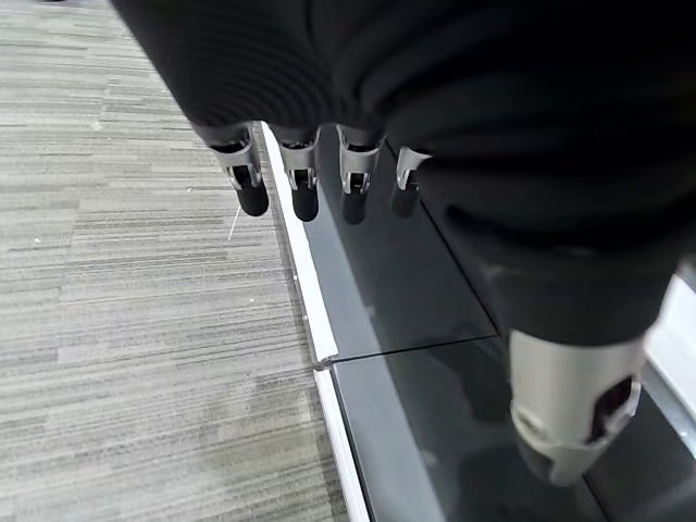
Give the range difference of the surface at (x=247, y=261) relative to the surface at (x=532, y=230).
72.1 cm.
What depth does the camera see the surface at (x=281, y=244) at?
82.2 cm.
Estimate the real-world distance between the surface at (x=382, y=319) and the surface at (x=408, y=399).
13.4 cm.
Depth check: is the surface at (x=377, y=390) in front of the surface at (x=488, y=241) from the camera's point of view?
Nope.
